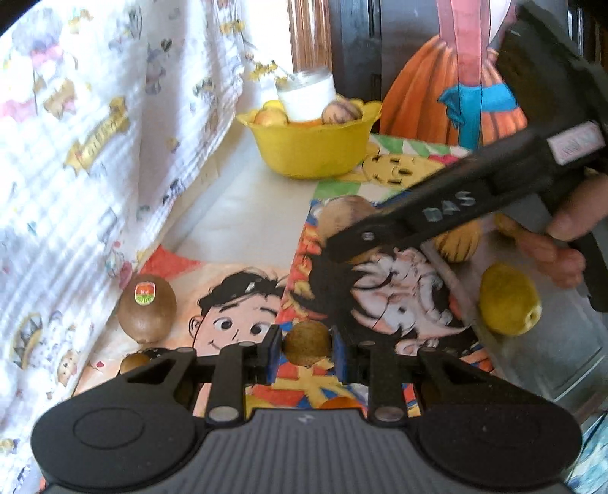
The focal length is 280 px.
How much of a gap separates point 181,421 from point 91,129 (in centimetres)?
18.5

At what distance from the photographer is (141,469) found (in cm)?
3.6

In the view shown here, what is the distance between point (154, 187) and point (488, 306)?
12.46 inches

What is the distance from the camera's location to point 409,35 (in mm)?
494

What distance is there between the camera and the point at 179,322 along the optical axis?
9.31 inches

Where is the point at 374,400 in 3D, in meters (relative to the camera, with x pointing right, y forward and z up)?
(0.018, 0.066, -0.035)

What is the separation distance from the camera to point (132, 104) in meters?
0.160

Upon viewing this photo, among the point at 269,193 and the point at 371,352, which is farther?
the point at 269,193

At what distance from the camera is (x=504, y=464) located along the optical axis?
3.4 cm

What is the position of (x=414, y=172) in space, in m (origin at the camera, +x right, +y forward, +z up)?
(0.178, 0.422, 0.150)

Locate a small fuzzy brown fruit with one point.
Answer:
(307, 343)

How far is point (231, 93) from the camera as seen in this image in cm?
33.1

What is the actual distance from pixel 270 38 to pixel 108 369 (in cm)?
57.2

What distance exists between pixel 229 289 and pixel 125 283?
10.0 centimetres

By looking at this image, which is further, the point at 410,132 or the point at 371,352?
the point at 410,132

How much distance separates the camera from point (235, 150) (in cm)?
42.5

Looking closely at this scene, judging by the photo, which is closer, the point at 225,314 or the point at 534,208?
the point at 534,208

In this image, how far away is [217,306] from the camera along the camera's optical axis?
250 mm
